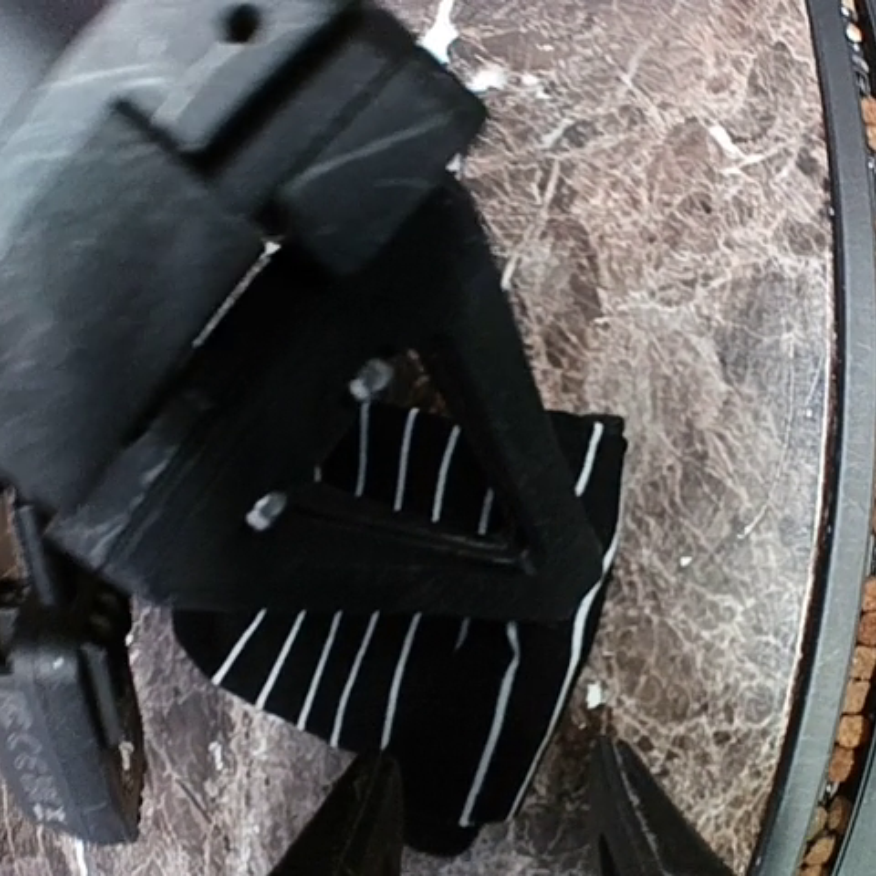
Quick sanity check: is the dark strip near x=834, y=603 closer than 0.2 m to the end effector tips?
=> yes
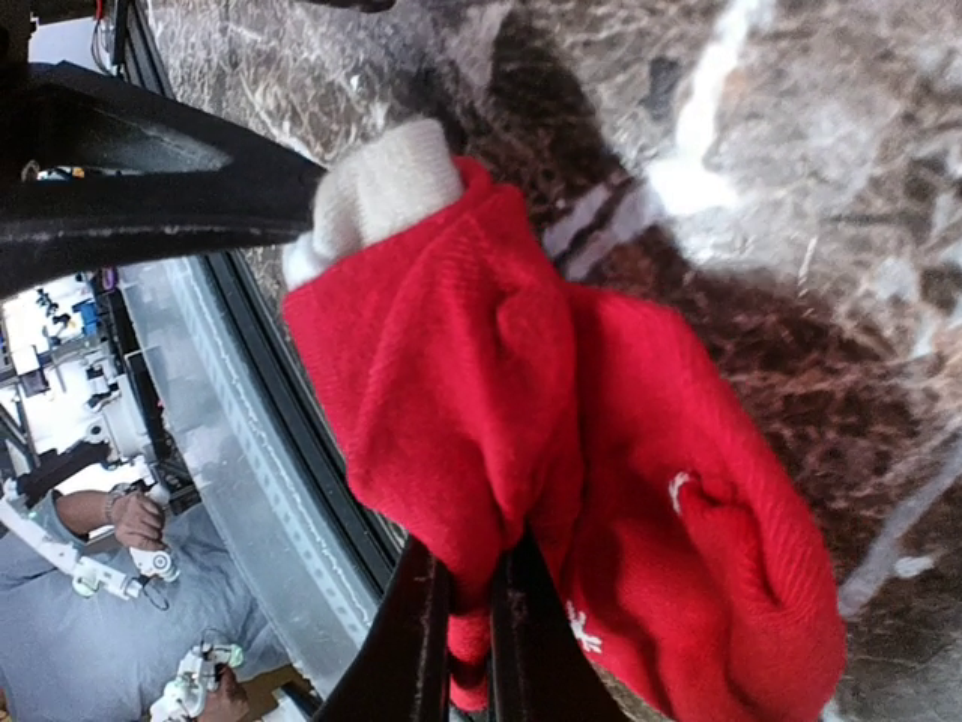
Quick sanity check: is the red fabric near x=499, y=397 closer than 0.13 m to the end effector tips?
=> yes
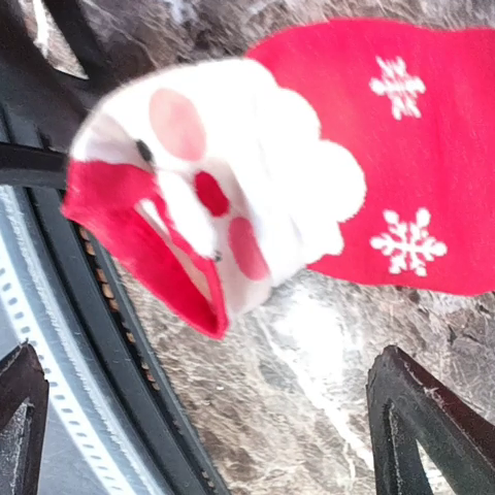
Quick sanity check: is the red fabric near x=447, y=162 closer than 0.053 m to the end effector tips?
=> no
